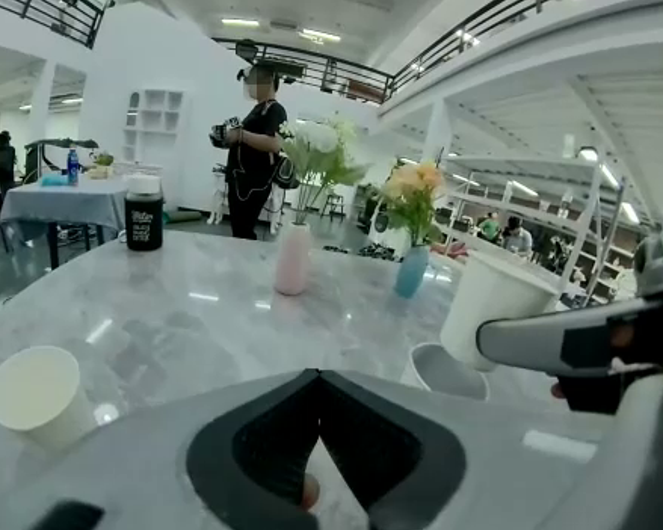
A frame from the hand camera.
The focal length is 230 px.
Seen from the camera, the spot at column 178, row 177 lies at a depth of 10 ft.
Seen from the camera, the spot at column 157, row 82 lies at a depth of 7 ft.
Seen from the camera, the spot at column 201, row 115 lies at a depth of 9 ft.
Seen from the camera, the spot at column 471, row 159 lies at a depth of 7 ft.
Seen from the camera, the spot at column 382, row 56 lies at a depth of 13 ft.
